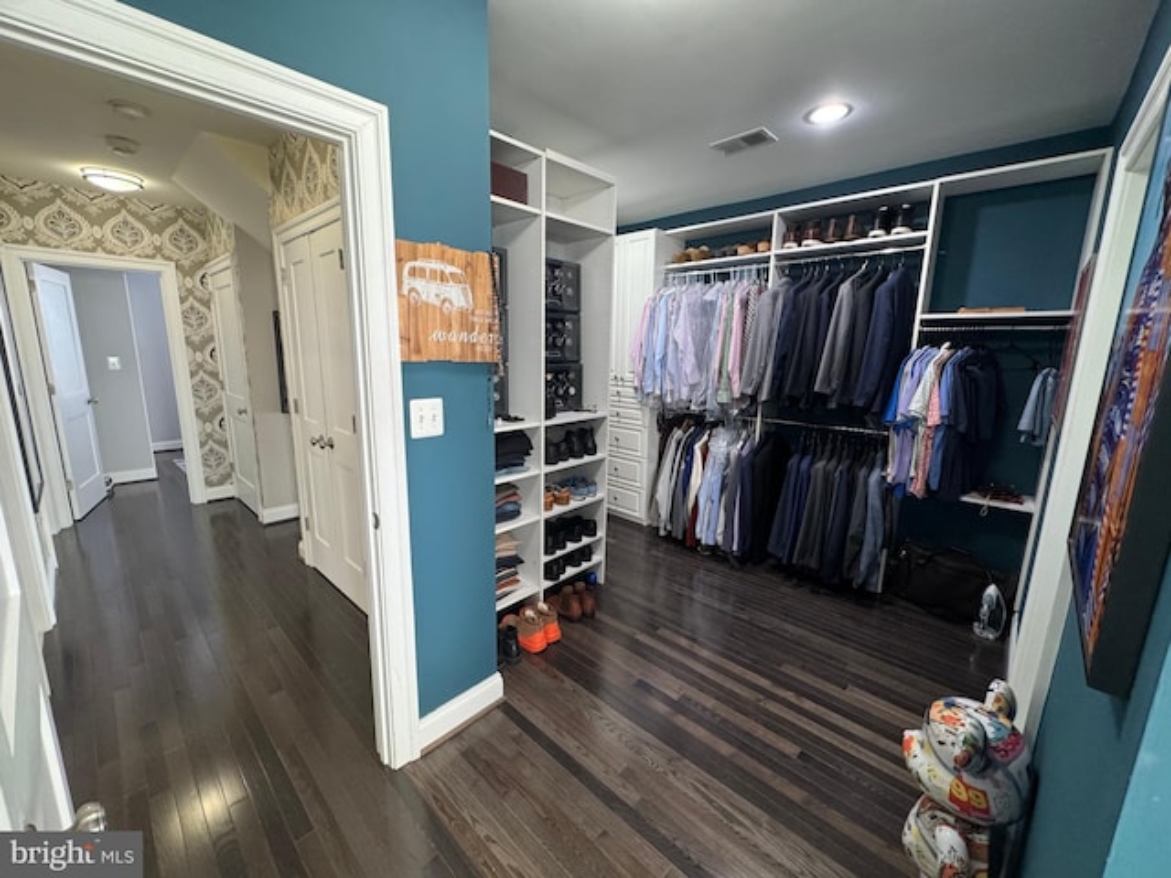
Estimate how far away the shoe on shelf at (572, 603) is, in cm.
257.9
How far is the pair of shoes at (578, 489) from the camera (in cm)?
282.6
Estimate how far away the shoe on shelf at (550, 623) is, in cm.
238.5
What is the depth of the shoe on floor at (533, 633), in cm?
231.8
